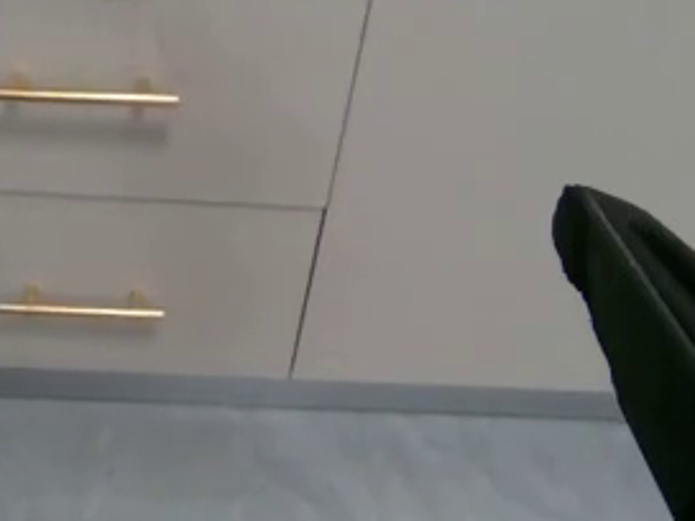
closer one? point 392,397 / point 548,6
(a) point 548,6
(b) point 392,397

(a)

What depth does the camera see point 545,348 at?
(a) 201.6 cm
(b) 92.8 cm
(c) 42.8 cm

(b)

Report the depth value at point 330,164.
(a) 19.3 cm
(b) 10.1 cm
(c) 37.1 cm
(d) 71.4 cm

(d)

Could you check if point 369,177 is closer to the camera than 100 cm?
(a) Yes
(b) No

(a)

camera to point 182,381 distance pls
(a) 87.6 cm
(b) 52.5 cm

(a)

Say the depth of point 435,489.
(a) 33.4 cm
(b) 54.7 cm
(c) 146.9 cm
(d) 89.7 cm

(d)

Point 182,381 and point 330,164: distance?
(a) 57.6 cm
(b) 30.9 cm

(b)

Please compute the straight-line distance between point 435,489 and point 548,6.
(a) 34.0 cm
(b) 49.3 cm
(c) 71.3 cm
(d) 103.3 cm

(b)

